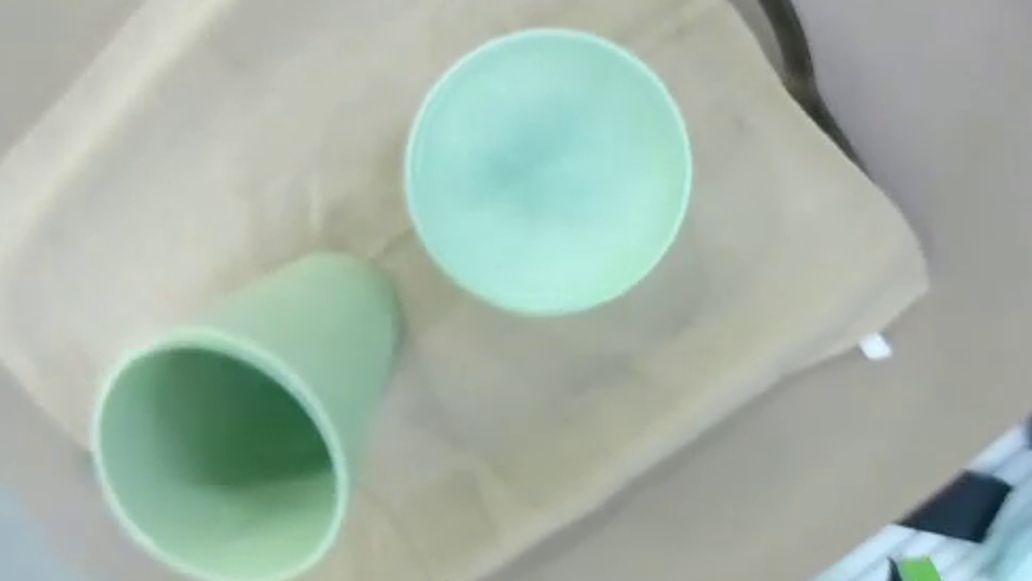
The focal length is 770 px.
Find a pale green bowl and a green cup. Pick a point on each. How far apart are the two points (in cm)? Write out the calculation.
Pale green bowl: pixel (547, 171), depth ≈ 31.8 cm
Green cup: pixel (230, 426), depth ≈ 27.7 cm
Gap in the image plane ≈ 16.2 cm
Depth gap = 31.8 - 27.7 = 4.1 cm
Straight-line distance = sqrt(gap in the image plane^2 + depth gap^2) = sqrt(16.2^2 + 4.1^2) = 16.7 cm
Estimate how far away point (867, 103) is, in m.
0.361
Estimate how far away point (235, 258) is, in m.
0.344
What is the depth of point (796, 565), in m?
0.440
